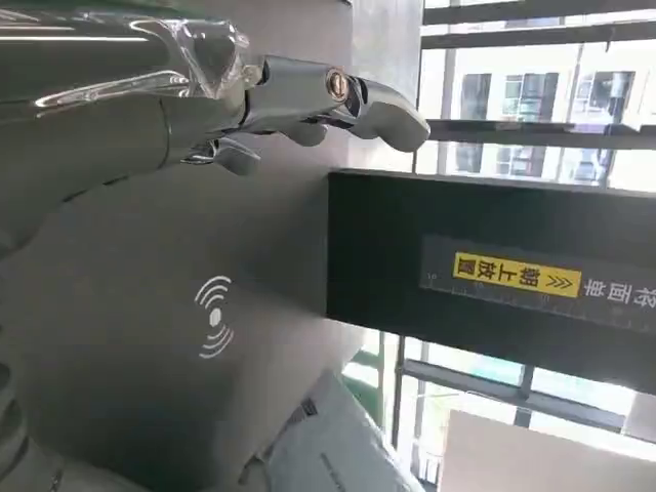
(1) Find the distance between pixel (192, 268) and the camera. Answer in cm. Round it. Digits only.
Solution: 25
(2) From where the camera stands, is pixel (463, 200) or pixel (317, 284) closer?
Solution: pixel (463, 200)
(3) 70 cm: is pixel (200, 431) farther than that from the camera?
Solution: Nope
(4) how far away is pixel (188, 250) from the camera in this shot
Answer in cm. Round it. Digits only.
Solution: 25
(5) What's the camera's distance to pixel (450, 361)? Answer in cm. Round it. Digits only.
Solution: 249
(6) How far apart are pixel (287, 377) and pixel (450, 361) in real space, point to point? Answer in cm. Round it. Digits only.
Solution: 229
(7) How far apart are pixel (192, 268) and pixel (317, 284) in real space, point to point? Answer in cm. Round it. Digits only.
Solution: 16
